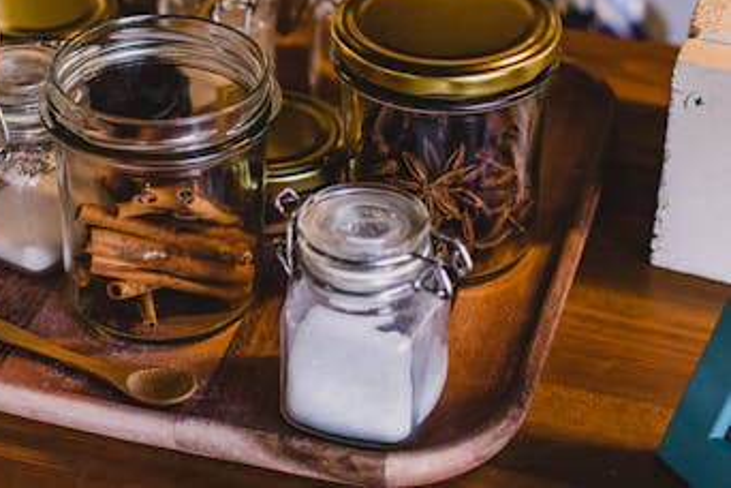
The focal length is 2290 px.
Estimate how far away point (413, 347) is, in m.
0.716
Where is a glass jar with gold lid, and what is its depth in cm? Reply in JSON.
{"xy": [449, 101], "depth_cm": 76.1}
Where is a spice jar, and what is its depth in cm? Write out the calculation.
Position in the image: (159, 170)
Endpoints: (159, 337), (163, 16)
Span in pixels = √((163 - 159)² + (337 - 16)²) = 321 px
True span ≈ 10.9 cm
Distance from the camera = focal length · true span / span in pixels = 2290 · 10.9 / 321 = 77.8 cm
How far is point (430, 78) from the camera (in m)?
0.758
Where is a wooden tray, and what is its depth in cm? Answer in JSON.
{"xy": [244, 347], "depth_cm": 78.1}
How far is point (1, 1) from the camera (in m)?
0.917
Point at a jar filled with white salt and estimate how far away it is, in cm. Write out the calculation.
Position in the image: (366, 315)
Endpoints: (360, 441), (370, 185)
Span in pixels = √((370 - 360)² + (441 - 185)²) = 256 px
True span ≈ 8.1 cm
Distance from the camera = focal length · true span / span in pixels = 2290 · 8.1 / 256 = 72.5 cm
